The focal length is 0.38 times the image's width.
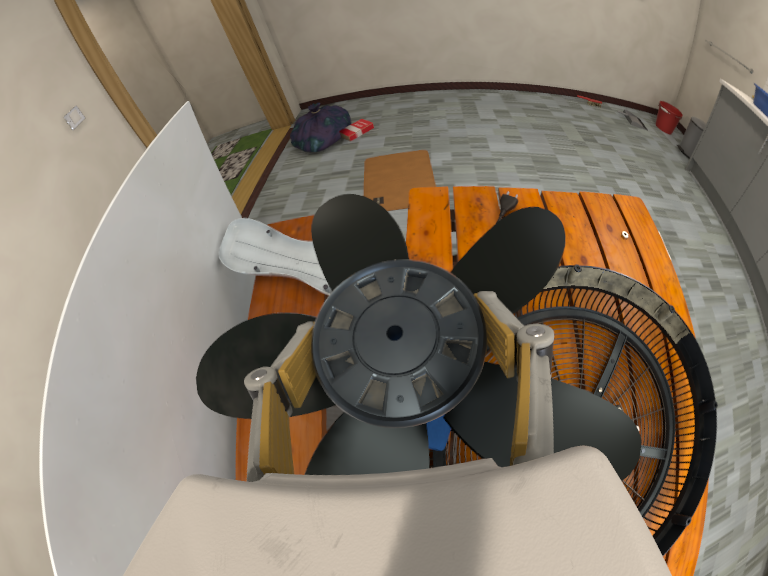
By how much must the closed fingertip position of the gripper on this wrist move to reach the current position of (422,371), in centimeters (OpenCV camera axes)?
(1.2, 1.6, -2.4)

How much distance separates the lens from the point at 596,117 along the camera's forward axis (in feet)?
5.872

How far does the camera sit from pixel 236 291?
111.1 centimetres

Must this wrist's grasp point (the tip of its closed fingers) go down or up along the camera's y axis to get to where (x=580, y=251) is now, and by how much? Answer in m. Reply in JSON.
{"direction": "up", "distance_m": 0.094}

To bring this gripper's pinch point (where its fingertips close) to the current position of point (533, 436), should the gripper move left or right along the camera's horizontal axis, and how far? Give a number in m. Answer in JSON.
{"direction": "right", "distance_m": 0.033}

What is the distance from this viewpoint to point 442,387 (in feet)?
0.461

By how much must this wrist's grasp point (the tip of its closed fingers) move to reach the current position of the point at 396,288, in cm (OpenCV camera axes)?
(0.0, -2.7, 0.5)

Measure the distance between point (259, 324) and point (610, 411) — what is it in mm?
276

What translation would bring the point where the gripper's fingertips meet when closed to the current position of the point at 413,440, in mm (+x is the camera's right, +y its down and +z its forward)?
(12, 73, 5)

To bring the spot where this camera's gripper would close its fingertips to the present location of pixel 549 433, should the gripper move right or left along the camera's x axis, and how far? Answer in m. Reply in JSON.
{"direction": "right", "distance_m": 0.042}

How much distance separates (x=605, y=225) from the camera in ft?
1.514

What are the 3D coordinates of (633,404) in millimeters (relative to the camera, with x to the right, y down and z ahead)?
(370, 173, 296)

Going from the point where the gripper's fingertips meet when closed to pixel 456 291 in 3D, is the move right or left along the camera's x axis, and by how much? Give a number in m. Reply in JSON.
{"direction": "right", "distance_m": 0.035}

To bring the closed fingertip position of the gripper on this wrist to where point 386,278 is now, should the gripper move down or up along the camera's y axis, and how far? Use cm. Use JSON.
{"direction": "up", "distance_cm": 3.4}

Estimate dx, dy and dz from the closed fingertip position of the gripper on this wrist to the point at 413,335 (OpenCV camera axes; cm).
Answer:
(0.8, -0.2, -1.5)

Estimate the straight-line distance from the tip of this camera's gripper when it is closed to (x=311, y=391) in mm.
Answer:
87

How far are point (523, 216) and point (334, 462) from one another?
258mm

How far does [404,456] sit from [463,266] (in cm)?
15.6

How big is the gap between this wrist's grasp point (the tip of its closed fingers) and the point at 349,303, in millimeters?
34

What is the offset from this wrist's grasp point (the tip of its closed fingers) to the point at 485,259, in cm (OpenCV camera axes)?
(7.7, -5.1, 6.3)
